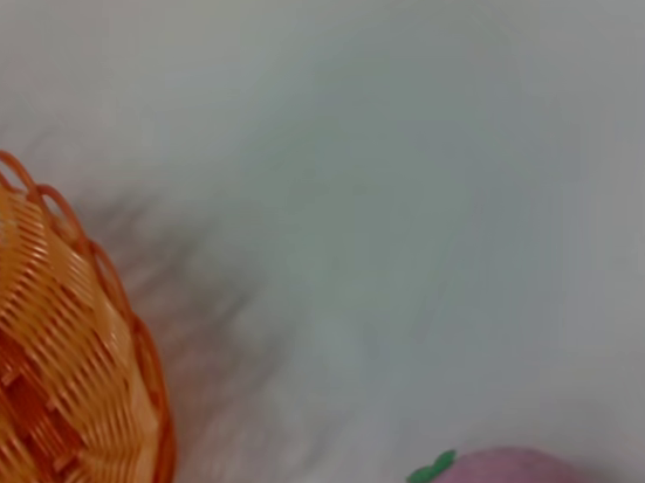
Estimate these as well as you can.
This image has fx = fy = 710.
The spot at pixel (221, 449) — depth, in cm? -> 23.6 centimetres
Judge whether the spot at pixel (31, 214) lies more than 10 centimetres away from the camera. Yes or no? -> yes
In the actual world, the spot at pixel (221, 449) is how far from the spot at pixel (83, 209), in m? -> 0.116 metres
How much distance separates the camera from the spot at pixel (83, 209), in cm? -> 28.9 centimetres
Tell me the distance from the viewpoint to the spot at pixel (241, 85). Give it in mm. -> 293 millimetres
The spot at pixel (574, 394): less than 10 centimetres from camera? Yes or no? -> no
